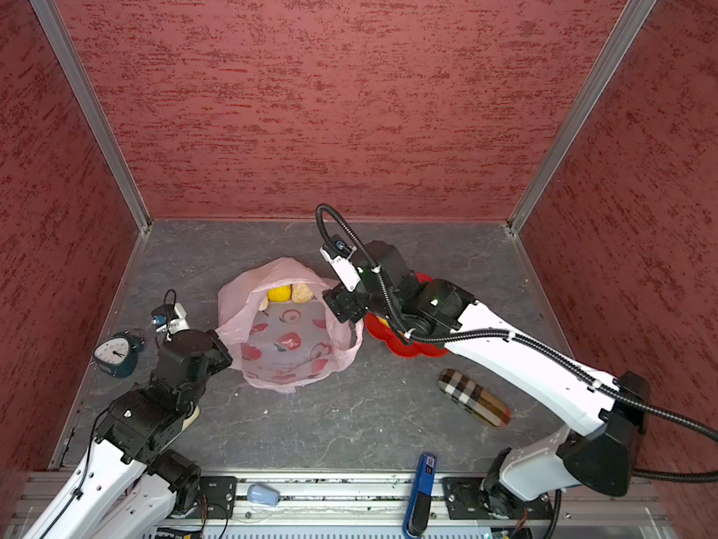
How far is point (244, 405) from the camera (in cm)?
87.2
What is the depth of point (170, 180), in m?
1.15
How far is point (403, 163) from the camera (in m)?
1.10
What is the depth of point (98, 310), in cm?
102.9
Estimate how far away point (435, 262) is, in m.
1.15
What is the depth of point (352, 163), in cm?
109.7
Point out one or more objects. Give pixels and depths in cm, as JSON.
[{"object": "blue black handheld device", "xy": [428, 462], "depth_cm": 76.7}, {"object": "plaid glasses case", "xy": [488, 406], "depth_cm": 84.2}, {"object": "green alarm clock", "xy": [116, 354], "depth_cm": 89.9}]
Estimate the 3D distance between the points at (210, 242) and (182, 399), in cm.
71.0
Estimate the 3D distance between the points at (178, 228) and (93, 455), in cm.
83.8
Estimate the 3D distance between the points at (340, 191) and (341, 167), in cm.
9.1
